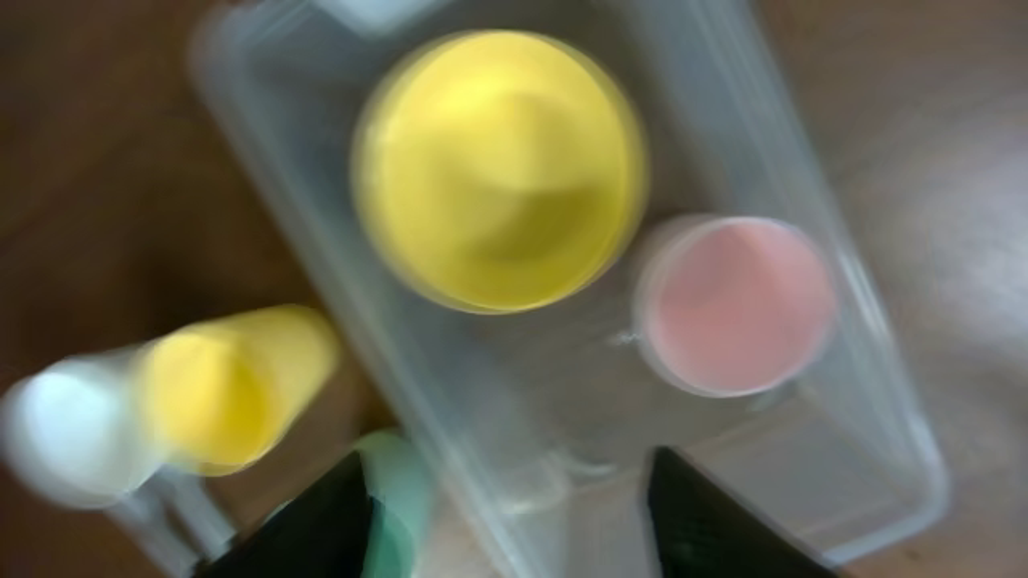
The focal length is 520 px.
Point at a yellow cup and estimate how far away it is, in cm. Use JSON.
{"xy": [233, 374], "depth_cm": 26.1}
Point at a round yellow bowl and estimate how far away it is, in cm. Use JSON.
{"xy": [501, 170], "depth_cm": 27.2}
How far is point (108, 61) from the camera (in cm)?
31.2
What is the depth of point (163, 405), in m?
0.270
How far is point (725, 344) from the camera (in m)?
0.213
